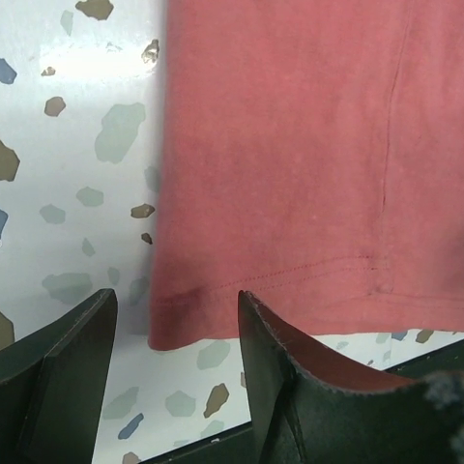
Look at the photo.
How long is a straight line from the fingertips to the salmon-red t-shirt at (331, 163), in centimetres? Roughly is fine. Leave out the unit.
11

